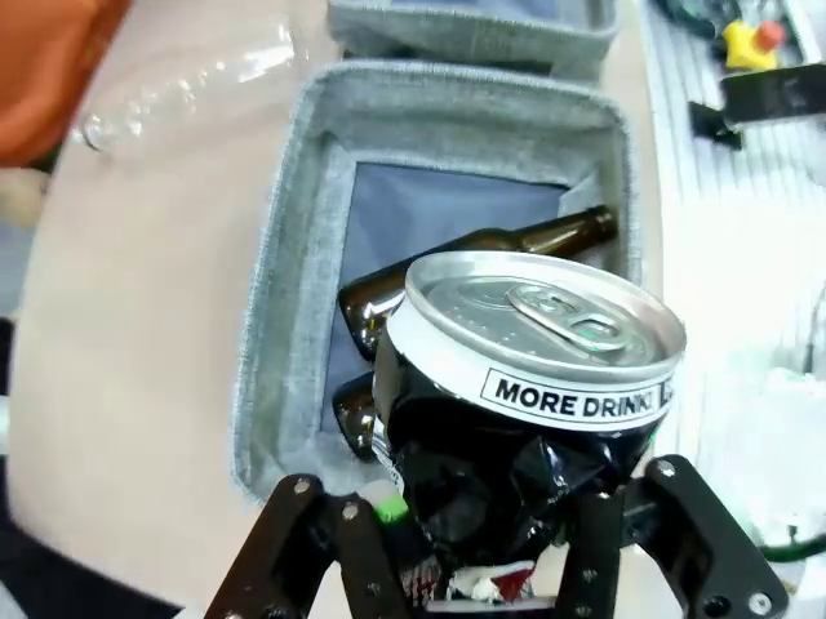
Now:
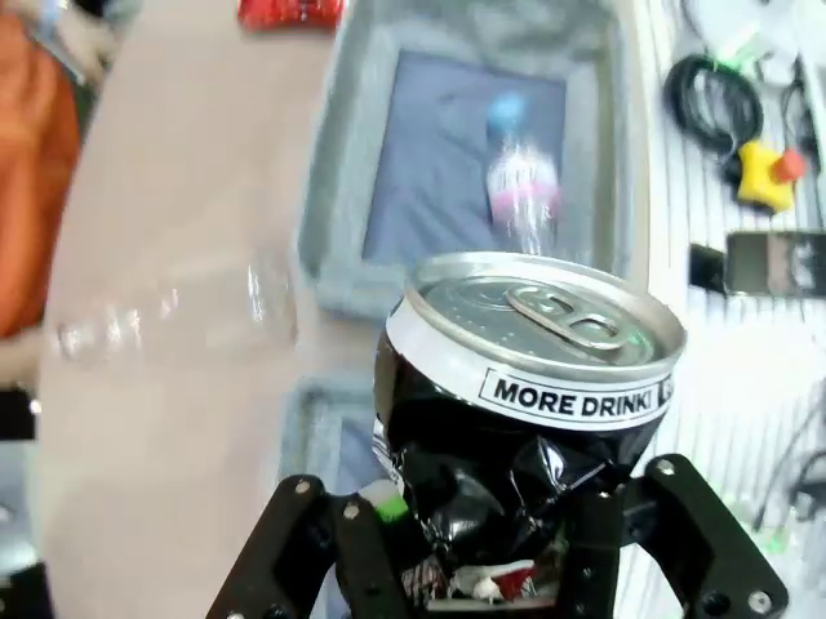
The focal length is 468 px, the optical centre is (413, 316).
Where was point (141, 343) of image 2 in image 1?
[159, 129]
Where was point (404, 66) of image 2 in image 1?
out of view
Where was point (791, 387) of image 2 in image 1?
[810, 244]
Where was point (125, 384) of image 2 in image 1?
[135, 168]
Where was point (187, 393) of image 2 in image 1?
[198, 163]
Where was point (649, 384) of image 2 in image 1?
on the gripper
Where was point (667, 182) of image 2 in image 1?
[660, 53]
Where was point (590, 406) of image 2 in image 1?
moved
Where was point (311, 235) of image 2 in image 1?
out of view
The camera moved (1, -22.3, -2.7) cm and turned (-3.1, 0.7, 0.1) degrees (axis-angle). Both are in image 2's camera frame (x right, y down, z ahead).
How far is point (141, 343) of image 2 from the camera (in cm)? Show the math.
Same point in image 1: (159, 129)
Lens distortion: too large to triangulate
Depth ≈ 38.8 cm
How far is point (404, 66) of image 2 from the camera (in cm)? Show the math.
Same point in image 1: out of view, so can't triangulate
Depth ≈ 39.2 cm
